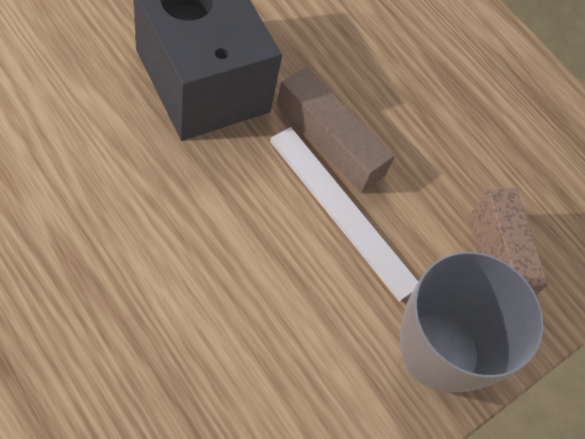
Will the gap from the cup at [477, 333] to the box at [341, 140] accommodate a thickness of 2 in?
yes
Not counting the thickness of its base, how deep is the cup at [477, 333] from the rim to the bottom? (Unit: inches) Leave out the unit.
3
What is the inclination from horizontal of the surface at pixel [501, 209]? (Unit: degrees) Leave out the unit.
1
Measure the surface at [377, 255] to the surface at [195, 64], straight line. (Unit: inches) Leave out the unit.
7
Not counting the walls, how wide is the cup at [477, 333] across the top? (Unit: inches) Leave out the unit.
3
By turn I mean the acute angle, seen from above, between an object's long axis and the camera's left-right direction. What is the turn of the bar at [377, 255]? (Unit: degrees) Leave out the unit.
53
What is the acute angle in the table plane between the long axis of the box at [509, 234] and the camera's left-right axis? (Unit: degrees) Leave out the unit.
81
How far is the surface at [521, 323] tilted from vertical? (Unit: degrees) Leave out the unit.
5
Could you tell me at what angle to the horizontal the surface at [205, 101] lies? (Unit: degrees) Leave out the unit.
90
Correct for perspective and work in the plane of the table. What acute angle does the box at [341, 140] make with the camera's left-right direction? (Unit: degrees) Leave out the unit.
50
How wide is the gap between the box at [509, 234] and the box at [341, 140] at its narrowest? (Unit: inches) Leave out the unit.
3
